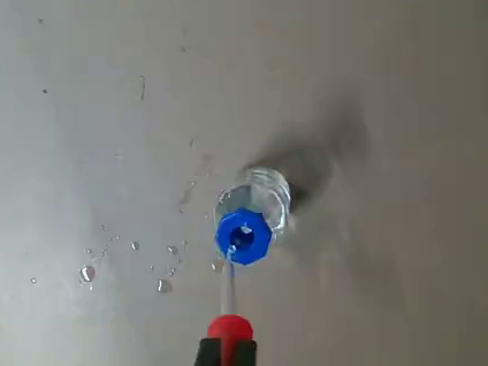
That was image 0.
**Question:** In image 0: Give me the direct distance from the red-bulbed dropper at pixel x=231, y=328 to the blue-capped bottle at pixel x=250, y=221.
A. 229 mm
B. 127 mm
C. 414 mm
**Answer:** B.

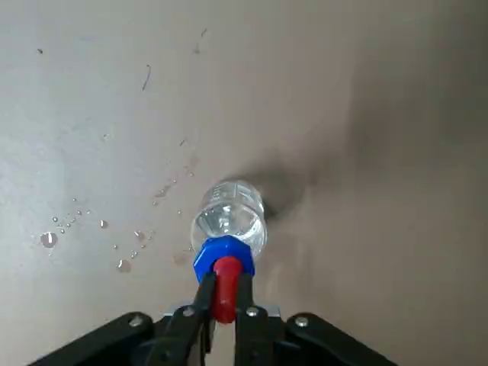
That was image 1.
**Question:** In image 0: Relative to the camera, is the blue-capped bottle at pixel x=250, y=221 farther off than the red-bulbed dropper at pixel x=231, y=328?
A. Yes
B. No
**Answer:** A.

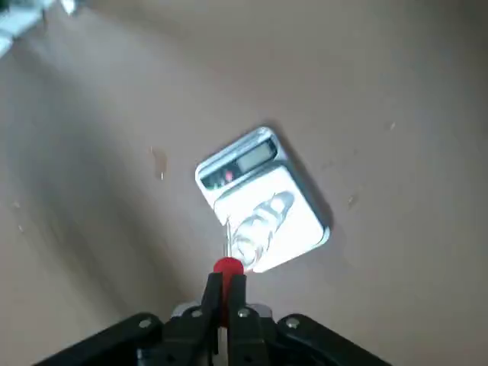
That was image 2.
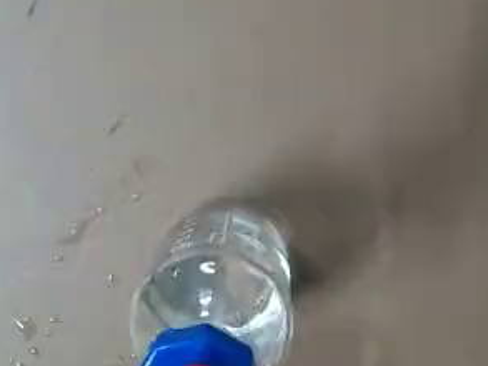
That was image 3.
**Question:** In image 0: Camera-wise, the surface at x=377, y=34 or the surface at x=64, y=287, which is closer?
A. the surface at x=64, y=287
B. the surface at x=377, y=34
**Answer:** B.

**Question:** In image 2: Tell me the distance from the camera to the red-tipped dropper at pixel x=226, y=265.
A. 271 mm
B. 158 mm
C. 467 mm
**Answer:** B.

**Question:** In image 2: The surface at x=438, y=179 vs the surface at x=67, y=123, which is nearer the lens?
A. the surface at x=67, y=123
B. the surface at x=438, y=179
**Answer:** B.

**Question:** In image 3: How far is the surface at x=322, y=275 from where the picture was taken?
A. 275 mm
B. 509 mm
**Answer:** A.

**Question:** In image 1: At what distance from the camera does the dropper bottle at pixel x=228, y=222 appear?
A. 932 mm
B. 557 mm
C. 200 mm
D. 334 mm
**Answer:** C.

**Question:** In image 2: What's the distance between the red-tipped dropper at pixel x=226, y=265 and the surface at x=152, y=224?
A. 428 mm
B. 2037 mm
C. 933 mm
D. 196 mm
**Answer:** A.

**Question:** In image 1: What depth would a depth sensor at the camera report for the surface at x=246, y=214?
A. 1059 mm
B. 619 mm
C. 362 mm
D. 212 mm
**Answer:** D.

